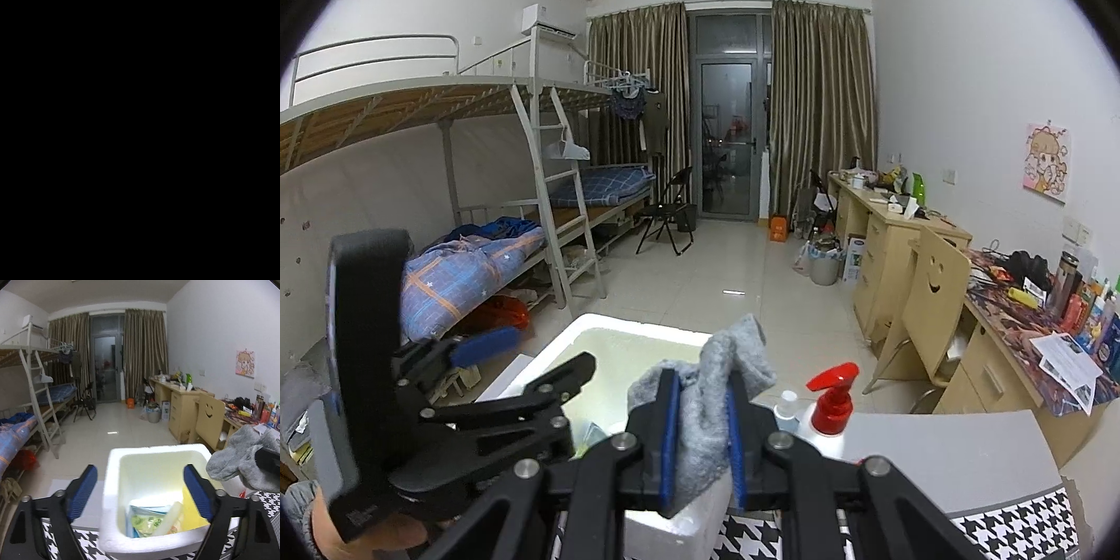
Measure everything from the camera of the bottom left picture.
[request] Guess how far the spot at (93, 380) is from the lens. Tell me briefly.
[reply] 3.40 metres or so.
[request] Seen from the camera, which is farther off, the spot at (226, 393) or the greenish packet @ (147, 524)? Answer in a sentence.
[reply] The spot at (226, 393) is further.
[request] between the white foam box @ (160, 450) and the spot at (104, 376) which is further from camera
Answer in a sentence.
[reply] That would be the spot at (104, 376).
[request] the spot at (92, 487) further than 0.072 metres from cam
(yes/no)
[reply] yes
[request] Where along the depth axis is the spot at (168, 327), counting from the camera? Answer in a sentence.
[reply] Its depth is about 2.92 metres.
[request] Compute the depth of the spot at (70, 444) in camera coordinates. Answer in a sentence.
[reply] I'd say 1.79 metres.
